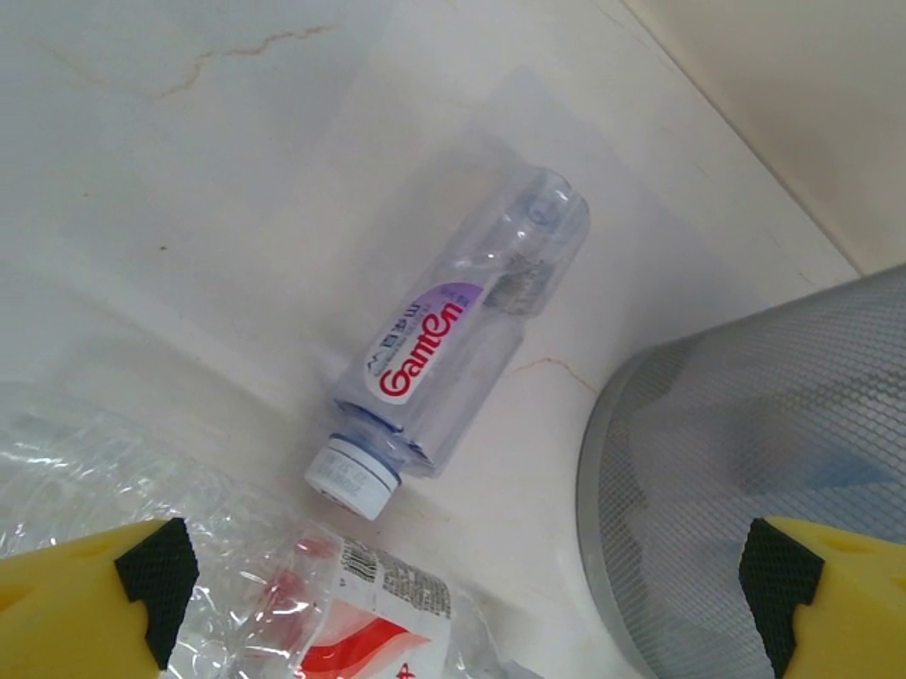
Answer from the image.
The overall length of the white cap works out to 3.1 cm.
The segment joining the white cap @ column 353, row 478 and the bin @ column 765, row 451 has a length of 16.5 cm.
The white cap is roughly 2.0 cm across.
